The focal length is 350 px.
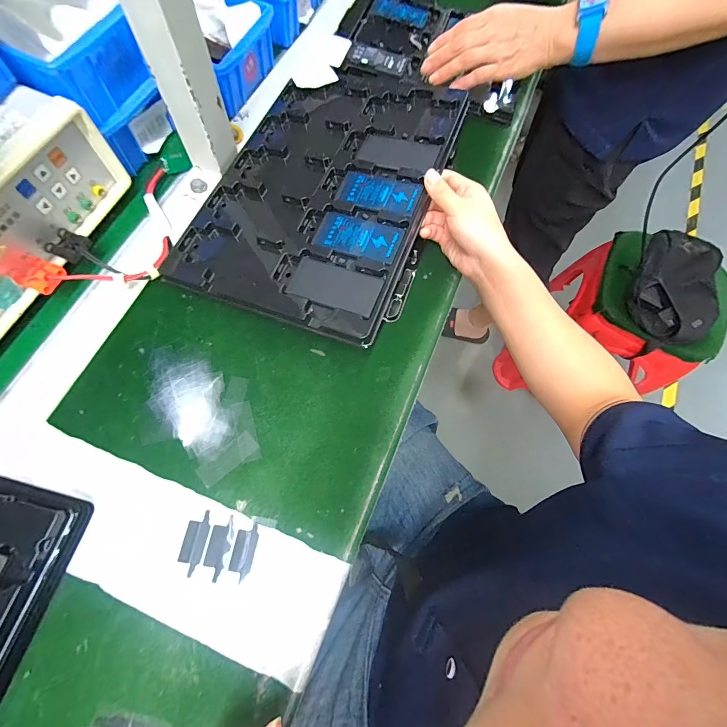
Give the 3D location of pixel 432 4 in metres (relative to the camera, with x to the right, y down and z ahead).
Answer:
(0.104, -0.545, 0.533)

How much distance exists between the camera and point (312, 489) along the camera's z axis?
313 millimetres

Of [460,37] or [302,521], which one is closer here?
[302,521]

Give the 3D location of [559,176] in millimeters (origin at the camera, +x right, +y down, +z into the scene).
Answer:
(318, -304, 571)

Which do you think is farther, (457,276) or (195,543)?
(457,276)

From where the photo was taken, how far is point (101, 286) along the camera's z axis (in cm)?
36.0

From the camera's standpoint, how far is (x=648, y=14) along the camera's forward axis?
0.349 metres

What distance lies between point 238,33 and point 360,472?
0.534m

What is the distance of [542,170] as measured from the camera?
603 mm

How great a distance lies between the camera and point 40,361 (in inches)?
13.52

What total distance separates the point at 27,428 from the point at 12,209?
197mm

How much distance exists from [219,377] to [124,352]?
97mm

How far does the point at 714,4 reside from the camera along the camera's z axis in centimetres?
32.9

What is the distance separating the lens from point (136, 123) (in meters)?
0.383

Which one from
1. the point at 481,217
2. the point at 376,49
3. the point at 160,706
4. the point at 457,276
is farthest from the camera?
the point at 376,49

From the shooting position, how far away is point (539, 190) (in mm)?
623

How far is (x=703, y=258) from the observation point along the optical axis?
28.17 inches

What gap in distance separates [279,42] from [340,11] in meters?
0.116

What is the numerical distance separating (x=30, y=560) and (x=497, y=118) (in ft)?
2.198

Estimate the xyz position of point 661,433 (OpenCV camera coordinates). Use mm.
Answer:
(232, 55, 274)

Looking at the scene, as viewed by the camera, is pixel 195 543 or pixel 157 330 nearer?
pixel 195 543

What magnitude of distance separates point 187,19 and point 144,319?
0.856ft

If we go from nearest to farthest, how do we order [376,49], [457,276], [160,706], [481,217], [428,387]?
[160,706] < [481,217] < [457,276] < [376,49] < [428,387]
